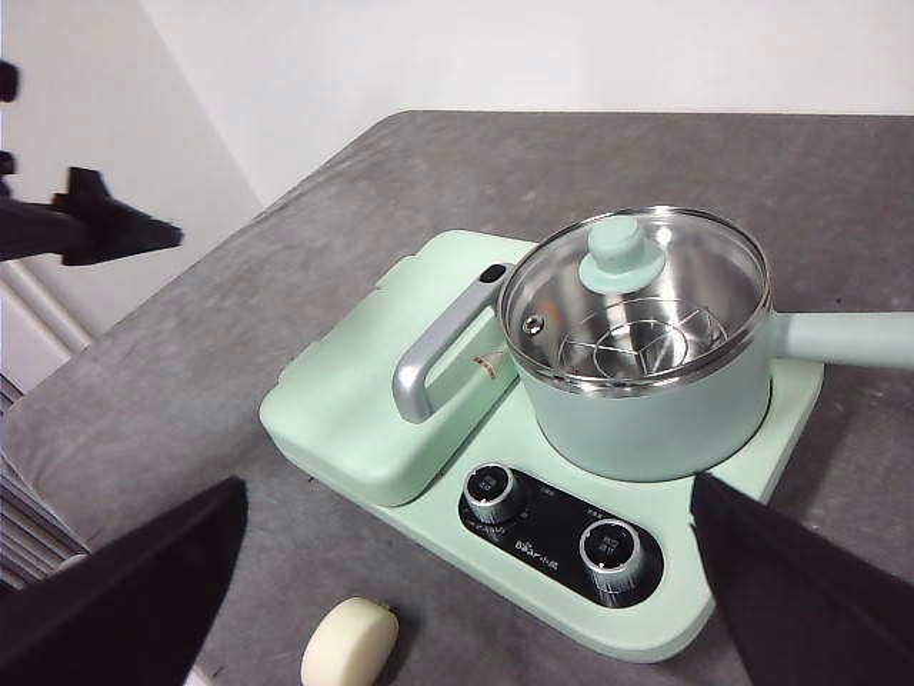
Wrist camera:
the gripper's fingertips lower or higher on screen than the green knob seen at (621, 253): lower
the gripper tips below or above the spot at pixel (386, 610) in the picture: above
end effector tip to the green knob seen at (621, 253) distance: 24.5 cm
